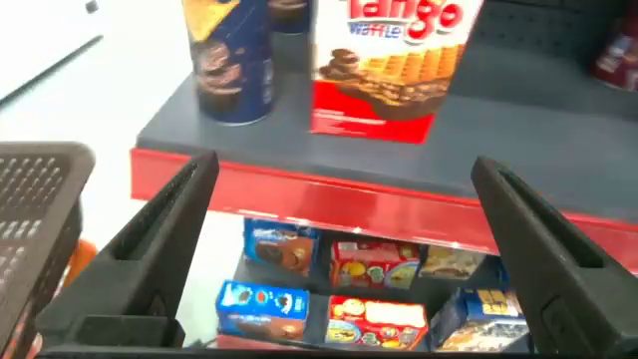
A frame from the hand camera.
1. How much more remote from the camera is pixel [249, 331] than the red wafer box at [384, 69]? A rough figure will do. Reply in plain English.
Pixel [249, 331] is 29cm farther back.
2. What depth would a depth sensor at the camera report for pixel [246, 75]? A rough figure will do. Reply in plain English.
Approximately 24cm.
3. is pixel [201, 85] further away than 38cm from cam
No.
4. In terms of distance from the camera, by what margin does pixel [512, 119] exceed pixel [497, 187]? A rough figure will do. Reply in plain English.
Something like 20cm.
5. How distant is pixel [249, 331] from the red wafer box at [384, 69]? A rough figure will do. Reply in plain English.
Roughly 46cm.
